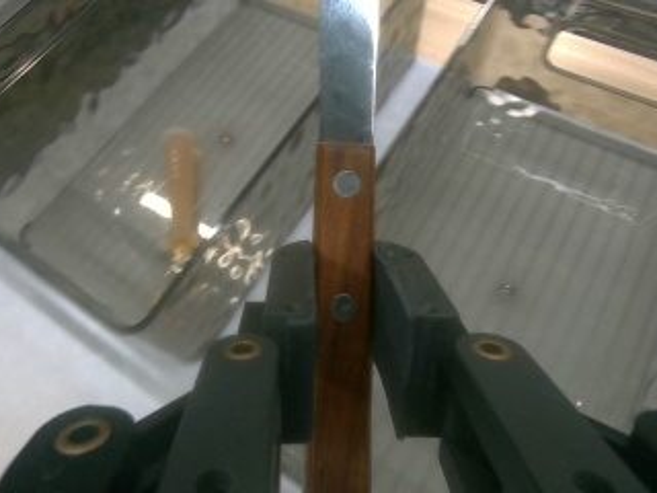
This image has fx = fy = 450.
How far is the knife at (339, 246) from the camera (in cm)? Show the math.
True size ≈ 1.1 cm
Opposite edges: (314, 246), (371, 246)
Size in pixels = 371 - 314 = 57 px
Distance = focal length · true size / size in pixels = 450 · 1.1 / 57 = 8.7 cm
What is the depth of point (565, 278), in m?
0.24
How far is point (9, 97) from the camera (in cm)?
23.6
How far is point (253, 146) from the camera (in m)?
0.29
